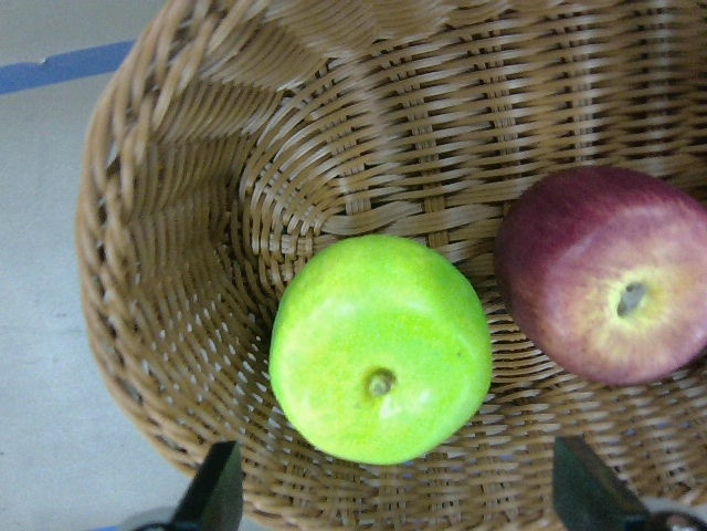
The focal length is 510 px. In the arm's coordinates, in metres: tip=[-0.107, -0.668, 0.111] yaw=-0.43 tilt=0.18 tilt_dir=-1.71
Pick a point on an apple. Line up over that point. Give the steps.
Apple: at (379, 370)
Where the gripper would land: (385, 411)
Gap right in the picture ≈ -0.002 m
Gap up in the picture ≈ 0.017 m
Picture right, in the arm's axes = (cos(yaw), sin(yaw)) = (cos(-0.43), sin(-0.43)) = (0.909, -0.417)
Picture up, in the arm's axes = (-sin(yaw), cos(yaw)) = (0.417, 0.909)
Move = gap right × picture right + gap up × picture up = -0.002 × (0.909, -0.417) + 0.017 × (0.417, 0.909) = (0.005, 0.016) m
New position = tip + move = (-0.107, -0.668) + (0.005, 0.016) = (-0.102, -0.652) m
Length of the move = √(0.005² + 0.016²) = 0.017 m
Lined up before the move (within 0.02 m)? 0.017 < 0.02, so yes
